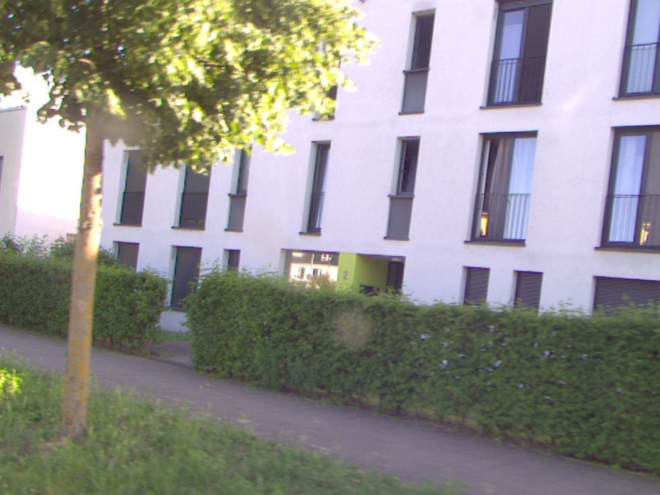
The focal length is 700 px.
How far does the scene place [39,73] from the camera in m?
4.56

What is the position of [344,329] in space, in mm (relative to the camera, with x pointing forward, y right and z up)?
(9651, 209, -1078)

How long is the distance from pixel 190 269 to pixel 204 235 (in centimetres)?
119

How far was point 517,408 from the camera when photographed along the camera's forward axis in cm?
768

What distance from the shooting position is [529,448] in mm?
7503

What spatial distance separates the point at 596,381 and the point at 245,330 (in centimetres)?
563

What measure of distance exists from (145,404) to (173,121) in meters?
3.71

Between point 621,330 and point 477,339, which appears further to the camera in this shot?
point 477,339

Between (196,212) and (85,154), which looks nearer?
(85,154)

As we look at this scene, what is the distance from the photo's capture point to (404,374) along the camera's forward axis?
29.1ft

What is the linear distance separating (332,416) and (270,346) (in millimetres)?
2125

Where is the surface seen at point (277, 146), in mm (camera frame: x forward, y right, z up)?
(5175, -347, 669)

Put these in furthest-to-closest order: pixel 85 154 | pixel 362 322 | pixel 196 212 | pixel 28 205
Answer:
pixel 28 205
pixel 196 212
pixel 362 322
pixel 85 154

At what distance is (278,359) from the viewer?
10478 mm

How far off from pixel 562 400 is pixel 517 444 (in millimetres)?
979

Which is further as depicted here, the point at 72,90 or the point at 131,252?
the point at 131,252

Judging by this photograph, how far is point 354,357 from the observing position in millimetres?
9477

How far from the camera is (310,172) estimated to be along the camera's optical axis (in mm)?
18861

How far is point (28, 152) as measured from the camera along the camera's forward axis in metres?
28.8

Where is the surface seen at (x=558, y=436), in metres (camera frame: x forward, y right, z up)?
(7.28, 2.49, -1.98)

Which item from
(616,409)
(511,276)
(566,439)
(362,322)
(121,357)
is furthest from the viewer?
(511,276)

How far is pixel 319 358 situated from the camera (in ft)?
32.2

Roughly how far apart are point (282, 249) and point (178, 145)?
1331 centimetres
